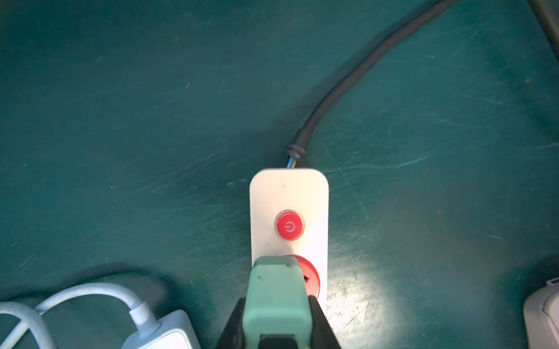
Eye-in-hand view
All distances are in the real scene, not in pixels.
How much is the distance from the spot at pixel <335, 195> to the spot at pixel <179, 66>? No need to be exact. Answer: 13 centimetres.
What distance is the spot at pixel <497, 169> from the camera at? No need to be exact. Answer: 14 centimetres.
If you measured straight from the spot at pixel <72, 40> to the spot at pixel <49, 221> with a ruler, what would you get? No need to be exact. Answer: 12 centimetres.
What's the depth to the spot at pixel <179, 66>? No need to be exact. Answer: 13 centimetres.
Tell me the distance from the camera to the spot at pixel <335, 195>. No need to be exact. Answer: 14 centimetres.
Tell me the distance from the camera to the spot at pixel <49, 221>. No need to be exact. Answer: 14 centimetres.
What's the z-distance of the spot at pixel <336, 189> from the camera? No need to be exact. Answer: 14 centimetres.
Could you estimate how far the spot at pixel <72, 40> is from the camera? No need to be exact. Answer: 13 centimetres.
